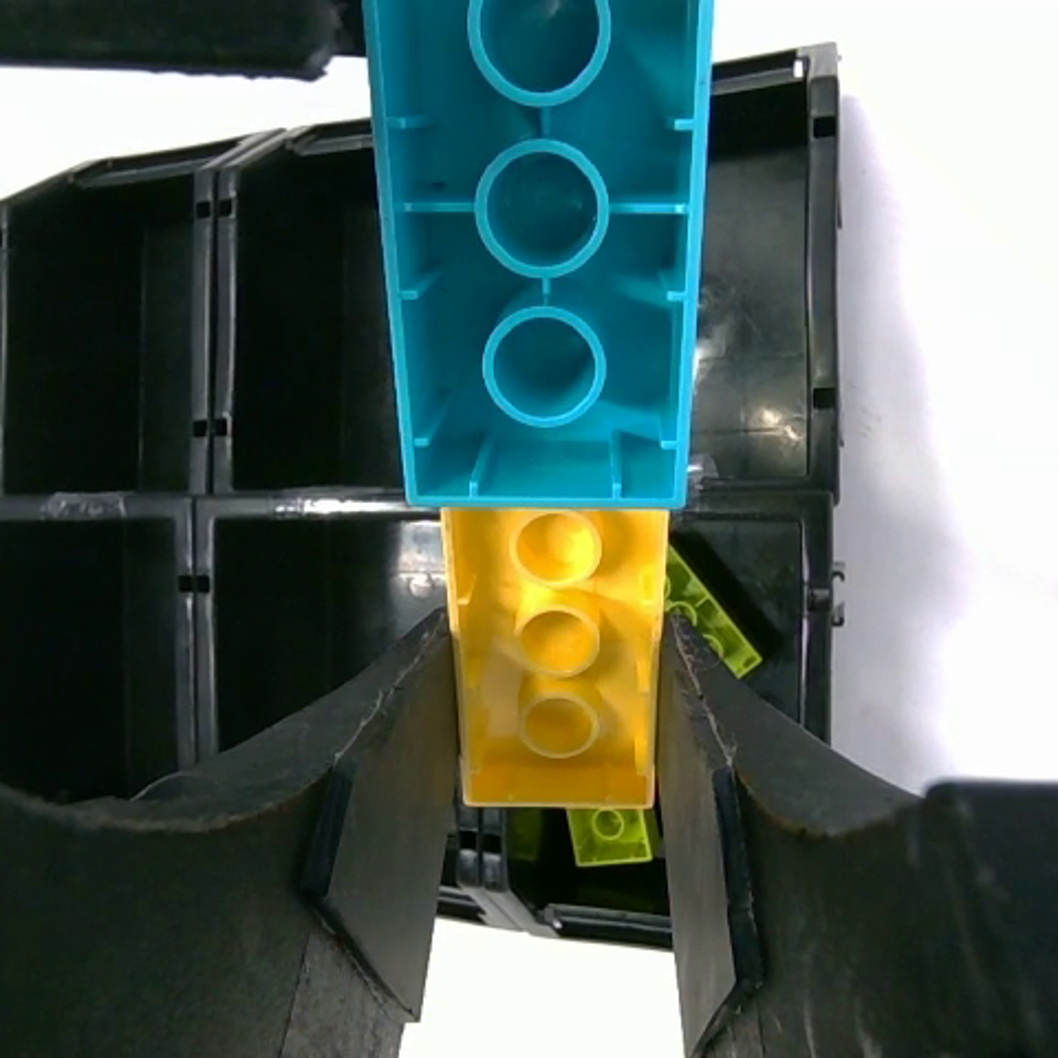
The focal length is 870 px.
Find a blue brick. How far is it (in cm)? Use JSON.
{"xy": [536, 122], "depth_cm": 9.8}
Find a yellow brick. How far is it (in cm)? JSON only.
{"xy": [556, 589], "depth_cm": 12.9}
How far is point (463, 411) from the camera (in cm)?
11.4
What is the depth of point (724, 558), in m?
0.35
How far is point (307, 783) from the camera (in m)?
0.07
